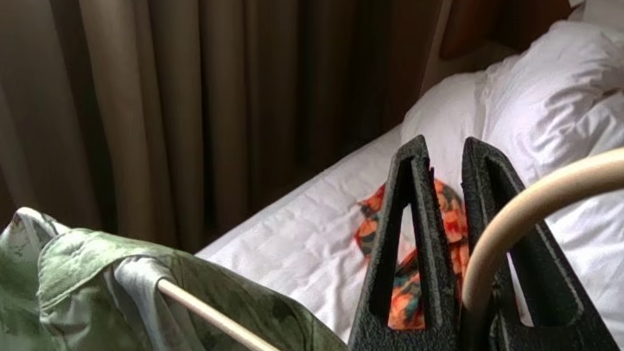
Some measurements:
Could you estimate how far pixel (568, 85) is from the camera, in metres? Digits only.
0.97

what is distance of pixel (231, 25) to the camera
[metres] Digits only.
1.75

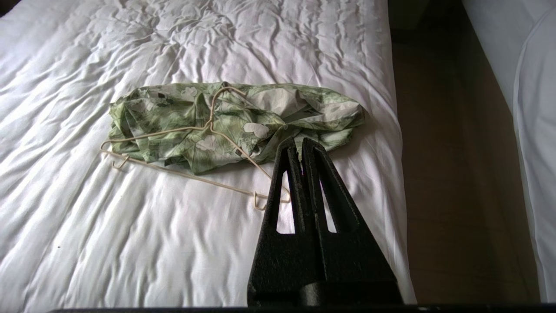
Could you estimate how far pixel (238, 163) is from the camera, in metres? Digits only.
0.58

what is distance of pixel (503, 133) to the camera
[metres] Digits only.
1.24

